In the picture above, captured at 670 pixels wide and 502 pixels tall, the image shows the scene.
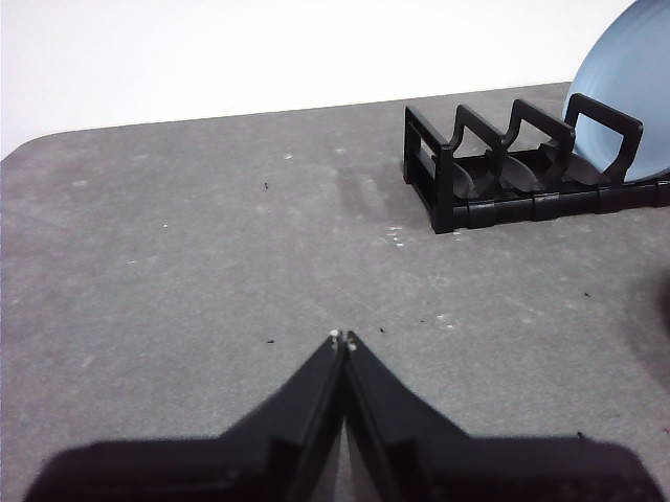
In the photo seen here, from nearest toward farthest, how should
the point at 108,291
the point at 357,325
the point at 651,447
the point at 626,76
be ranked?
the point at 651,447, the point at 357,325, the point at 108,291, the point at 626,76

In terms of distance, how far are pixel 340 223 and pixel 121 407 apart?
230 millimetres

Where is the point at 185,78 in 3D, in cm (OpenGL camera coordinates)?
(-22.7, 25.1, -69.2)

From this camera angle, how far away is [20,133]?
0.691 meters

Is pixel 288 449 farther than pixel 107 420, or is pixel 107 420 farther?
pixel 107 420

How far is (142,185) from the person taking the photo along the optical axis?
1.689 ft

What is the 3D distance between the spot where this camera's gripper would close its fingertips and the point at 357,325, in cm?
18.1

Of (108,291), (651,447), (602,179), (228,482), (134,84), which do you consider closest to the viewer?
(228,482)

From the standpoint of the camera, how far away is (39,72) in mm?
657

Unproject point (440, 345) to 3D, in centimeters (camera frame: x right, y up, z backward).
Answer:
(6.0, -5.8, -29.3)

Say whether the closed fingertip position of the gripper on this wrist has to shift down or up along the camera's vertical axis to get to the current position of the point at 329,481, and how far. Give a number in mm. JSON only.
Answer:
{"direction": "down", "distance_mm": 24}

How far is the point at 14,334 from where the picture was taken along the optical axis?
321 millimetres

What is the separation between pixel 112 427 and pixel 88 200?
1.015 ft

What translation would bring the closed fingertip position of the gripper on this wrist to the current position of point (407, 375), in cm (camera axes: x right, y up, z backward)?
(3.8, -4.5, -14.2)

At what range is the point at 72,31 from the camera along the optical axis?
63.9 centimetres

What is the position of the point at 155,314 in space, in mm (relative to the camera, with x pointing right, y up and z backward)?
(-130, -44, -331)

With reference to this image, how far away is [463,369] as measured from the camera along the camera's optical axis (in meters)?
0.277

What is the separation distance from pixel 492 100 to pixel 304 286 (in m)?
0.517

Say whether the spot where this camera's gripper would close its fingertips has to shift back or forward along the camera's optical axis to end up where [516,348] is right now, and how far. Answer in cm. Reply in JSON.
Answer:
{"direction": "forward", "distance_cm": 15.6}

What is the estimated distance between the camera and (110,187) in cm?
51.3

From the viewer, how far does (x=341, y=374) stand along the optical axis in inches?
4.36

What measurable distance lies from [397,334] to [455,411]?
0.065m

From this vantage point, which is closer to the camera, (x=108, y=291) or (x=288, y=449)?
(x=288, y=449)

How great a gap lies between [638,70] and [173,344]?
0.485m

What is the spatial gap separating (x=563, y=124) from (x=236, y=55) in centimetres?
48.4

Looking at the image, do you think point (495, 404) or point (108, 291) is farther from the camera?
point (108, 291)

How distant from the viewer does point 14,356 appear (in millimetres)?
304
